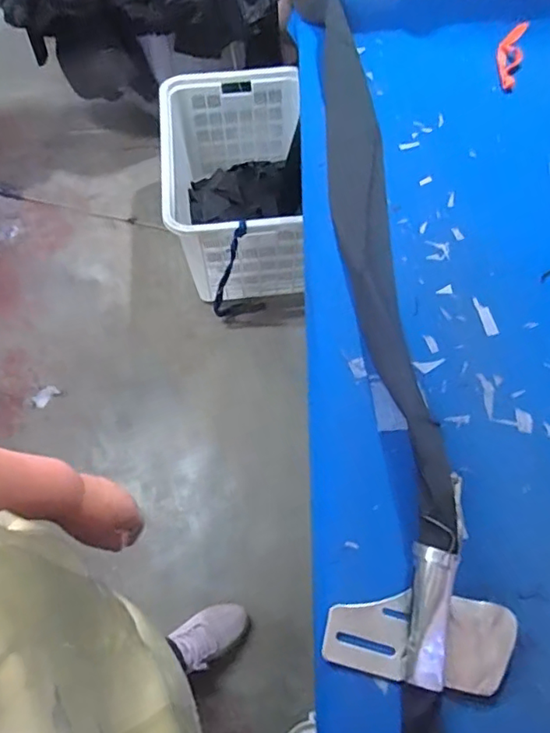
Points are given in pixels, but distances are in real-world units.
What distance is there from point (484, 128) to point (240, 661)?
3.777 ft

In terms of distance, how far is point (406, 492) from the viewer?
572 mm

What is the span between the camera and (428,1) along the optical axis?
108.5 centimetres

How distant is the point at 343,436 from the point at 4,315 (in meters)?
1.417

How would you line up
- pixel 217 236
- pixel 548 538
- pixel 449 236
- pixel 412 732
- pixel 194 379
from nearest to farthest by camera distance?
1. pixel 412 732
2. pixel 548 538
3. pixel 449 236
4. pixel 217 236
5. pixel 194 379

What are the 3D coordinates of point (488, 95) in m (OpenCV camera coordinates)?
(0.367, -0.466, 0.937)

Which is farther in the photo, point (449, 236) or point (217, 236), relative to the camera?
point (217, 236)

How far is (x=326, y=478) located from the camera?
60.6 cm

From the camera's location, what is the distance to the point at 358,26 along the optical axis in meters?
1.065

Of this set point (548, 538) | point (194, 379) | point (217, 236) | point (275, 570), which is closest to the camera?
point (548, 538)

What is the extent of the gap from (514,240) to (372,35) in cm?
55.4

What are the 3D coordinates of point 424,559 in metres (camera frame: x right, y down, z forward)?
(0.139, 0.180, 0.510)

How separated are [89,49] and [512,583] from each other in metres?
1.991

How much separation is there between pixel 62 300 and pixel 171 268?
1.165 feet

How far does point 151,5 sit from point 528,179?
1387 millimetres

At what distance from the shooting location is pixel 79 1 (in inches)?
63.67

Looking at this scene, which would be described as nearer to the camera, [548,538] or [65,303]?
[548,538]

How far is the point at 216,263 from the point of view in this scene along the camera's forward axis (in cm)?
154.0

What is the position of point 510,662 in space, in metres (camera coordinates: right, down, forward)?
(0.214, 0.269, 0.496)

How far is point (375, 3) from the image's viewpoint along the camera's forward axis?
111.4cm

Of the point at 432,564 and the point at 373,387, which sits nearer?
the point at 432,564

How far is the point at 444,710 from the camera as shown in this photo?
18.49 inches

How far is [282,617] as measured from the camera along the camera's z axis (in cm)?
121.4
